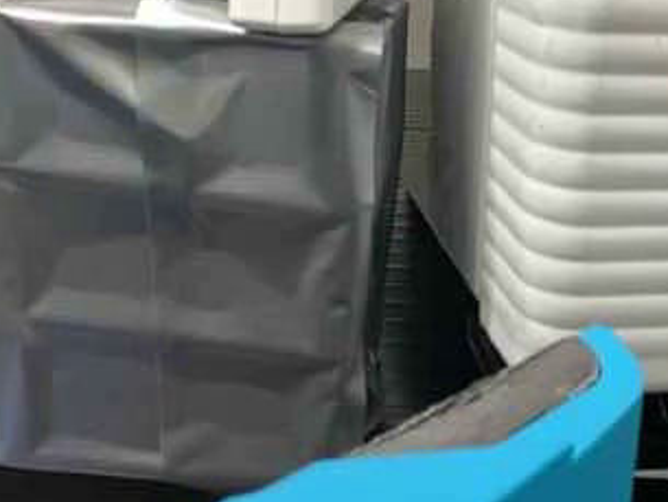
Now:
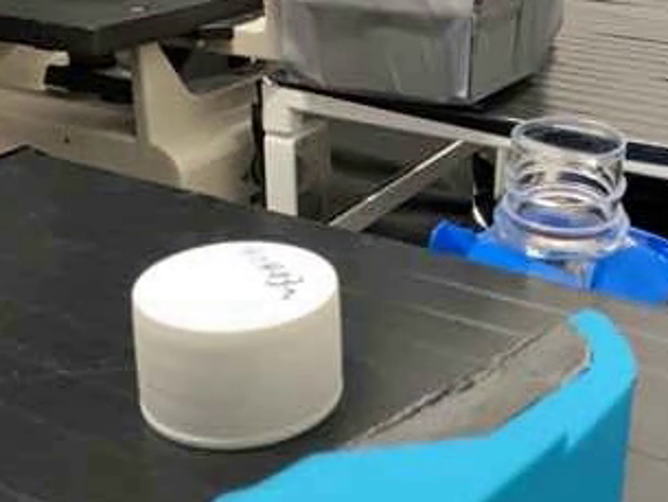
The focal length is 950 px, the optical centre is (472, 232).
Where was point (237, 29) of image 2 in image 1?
out of view
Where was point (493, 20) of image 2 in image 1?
out of view
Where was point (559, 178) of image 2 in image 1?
out of view
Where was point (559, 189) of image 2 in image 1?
out of view
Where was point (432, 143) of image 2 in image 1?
out of view
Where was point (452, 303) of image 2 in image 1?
out of view
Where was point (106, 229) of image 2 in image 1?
out of view
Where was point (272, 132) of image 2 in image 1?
out of view
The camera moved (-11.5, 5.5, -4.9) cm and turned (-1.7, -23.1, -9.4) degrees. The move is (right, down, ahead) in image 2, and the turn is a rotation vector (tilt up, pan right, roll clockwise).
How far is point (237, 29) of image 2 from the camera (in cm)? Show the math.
Same point in image 1: out of view, so can't triangulate
Depth by eye ≈ 43.3 cm
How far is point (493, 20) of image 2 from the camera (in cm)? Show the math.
Same point in image 1: out of view, so can't triangulate
Depth by eye ≈ 37.2 cm
